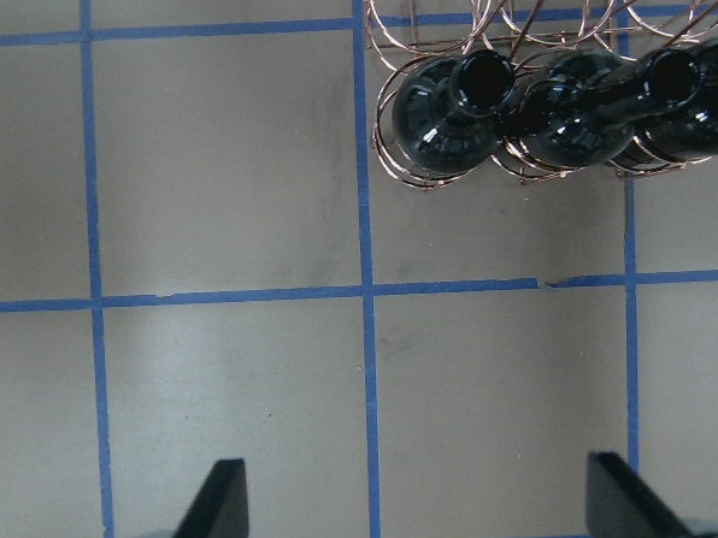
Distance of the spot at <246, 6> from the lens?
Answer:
about 0.491 meters
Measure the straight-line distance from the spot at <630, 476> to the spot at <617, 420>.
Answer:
about 0.422 meters
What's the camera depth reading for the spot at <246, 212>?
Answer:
about 0.501 meters
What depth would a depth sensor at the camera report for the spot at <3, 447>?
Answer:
about 0.517 meters
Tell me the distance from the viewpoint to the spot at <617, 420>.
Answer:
about 0.503 meters
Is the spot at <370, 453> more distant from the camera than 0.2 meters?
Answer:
yes
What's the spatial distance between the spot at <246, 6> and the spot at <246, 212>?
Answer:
about 0.182 meters
